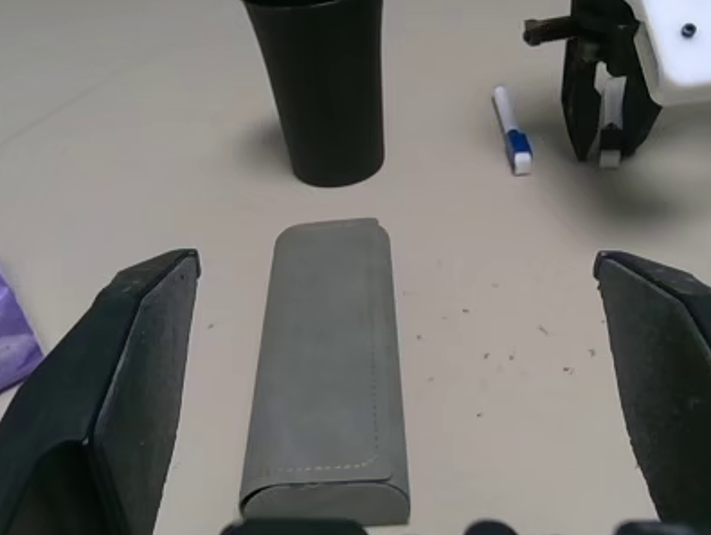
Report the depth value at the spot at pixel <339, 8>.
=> 13.9 inches
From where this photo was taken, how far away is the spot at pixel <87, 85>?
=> 24.3 inches
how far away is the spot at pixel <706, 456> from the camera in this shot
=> 3.5 inches
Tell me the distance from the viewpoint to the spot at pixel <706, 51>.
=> 11.3 inches
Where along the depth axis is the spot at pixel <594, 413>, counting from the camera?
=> 10.9 inches
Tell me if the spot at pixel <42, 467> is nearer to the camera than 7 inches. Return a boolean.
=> true
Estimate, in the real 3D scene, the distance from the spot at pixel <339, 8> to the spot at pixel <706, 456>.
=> 12.2 inches
